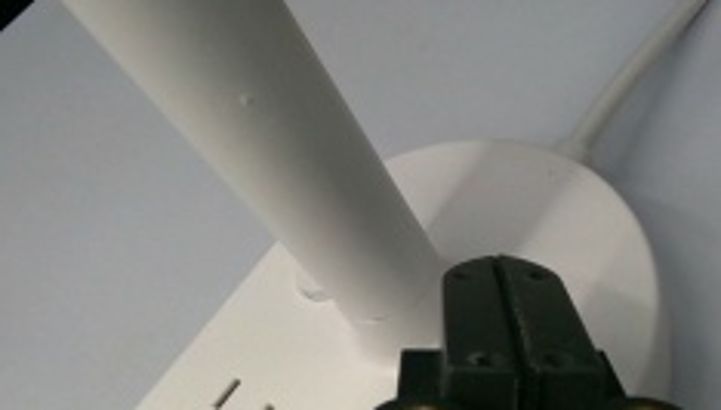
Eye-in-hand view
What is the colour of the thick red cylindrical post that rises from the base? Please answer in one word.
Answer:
White
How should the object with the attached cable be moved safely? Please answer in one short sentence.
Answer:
It should be moved gently, without pulling on its cable.
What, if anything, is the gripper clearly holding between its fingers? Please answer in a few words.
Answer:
Nothing clearly visible
What's the length of the vector from the surface at (x=291, y=100) to the lamp post at (x=223, y=94)? Answer in inches. Answer in JSON.
Answer:
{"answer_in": 0.4}
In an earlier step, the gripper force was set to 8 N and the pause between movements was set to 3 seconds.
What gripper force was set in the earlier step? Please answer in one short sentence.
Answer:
The gripper force was set to 8 N.
Of the two, the lamp post at (x=223, y=94) and the surface at (x=707, y=100), which one is farther back? Answer in JSON.
Answer:
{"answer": "surface at (x=707, y=100)"}
